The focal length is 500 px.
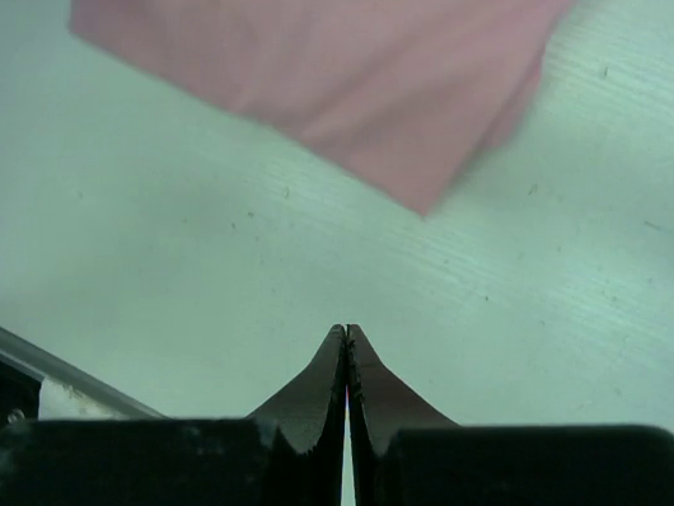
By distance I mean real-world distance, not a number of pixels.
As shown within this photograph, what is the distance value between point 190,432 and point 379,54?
26.5cm

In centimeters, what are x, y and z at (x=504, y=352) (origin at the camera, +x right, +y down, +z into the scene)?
(10.0, 6.0, 29.4)

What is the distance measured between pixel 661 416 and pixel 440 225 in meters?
0.17

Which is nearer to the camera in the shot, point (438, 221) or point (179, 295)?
point (438, 221)

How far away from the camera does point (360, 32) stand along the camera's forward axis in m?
0.27

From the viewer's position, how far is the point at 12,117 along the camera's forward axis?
0.36m

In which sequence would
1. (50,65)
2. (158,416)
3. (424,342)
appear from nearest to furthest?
(424,342), (50,65), (158,416)

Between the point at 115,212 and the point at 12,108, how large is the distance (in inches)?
4.08

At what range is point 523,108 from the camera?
255 millimetres

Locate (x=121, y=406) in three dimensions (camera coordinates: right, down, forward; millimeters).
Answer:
(-173, 123, 402)

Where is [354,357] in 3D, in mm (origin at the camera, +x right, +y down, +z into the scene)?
(4, 24, 114)

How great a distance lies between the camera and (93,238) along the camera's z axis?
0.37 meters

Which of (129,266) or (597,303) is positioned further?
(129,266)

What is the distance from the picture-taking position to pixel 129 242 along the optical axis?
0.36m

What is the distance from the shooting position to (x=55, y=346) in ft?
1.34

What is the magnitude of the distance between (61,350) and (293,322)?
0.693 ft

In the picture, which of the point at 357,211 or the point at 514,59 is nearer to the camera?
the point at 514,59

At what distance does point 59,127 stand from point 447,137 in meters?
0.26

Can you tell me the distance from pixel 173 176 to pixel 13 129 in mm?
133

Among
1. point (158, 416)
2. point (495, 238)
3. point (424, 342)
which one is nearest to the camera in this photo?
point (495, 238)

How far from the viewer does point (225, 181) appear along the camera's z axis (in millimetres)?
320

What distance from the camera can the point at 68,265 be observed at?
15.02 inches

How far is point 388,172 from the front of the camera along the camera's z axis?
0.28 m
